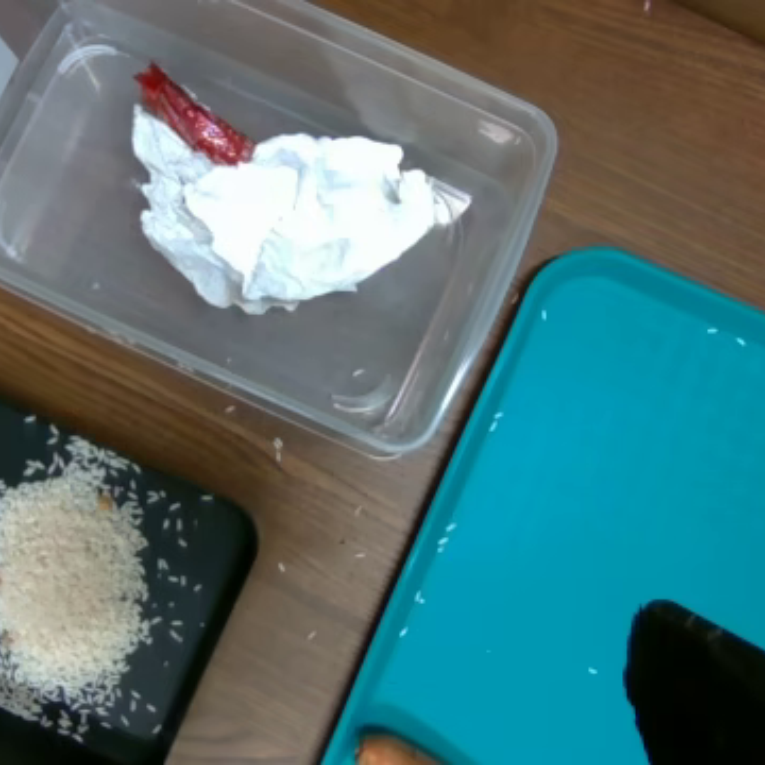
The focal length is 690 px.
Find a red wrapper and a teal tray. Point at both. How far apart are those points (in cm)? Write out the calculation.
Red wrapper: pixel (207, 134), depth: about 39.2 cm
Teal tray: pixel (704, 464), depth: about 42.3 cm
Offset across the image: about 35.7 cm
Depth offset = 42.3 - 39.2 = 3.1 cm
Straight-line distance = sqrt(offset across the image^2 + depth offset^2) = sqrt(35.7^2 + 3.1^2) = 35.8 cm
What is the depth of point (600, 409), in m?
0.425
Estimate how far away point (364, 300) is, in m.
0.429
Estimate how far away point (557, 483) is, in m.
0.422
